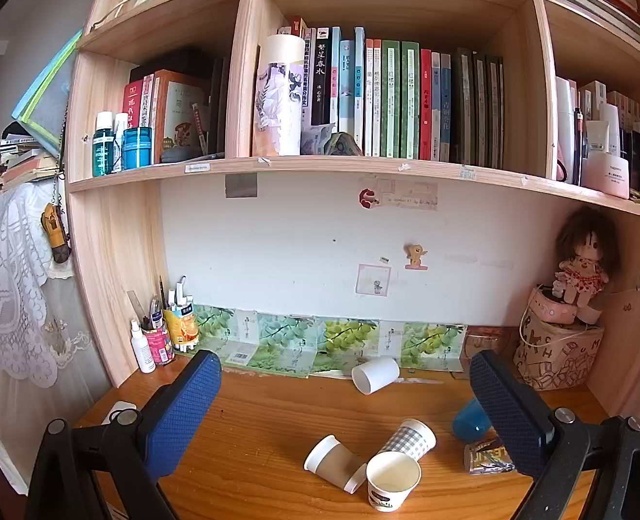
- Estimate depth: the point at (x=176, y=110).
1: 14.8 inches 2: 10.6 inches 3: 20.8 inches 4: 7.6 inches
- 3
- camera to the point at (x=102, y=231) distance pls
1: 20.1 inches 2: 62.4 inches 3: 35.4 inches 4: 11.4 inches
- 1
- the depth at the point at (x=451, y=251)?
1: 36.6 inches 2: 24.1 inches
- 2
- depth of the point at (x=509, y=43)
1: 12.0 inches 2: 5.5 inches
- 1
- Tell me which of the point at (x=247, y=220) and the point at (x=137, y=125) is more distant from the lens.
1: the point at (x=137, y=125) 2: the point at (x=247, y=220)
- 2
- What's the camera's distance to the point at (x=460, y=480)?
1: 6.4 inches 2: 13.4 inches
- 2
